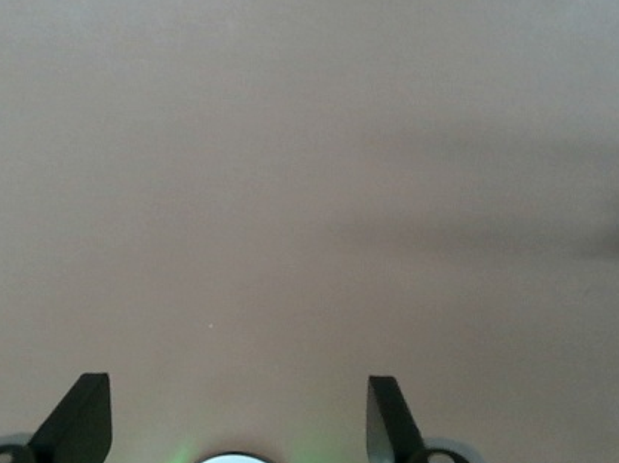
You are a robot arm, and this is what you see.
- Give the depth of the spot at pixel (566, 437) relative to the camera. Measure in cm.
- 71.0 centimeters
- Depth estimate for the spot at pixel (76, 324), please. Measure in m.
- 0.661 meters
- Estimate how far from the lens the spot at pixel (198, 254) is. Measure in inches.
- 25.0 inches
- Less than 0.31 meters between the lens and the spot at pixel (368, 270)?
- No
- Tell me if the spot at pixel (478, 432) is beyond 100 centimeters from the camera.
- No
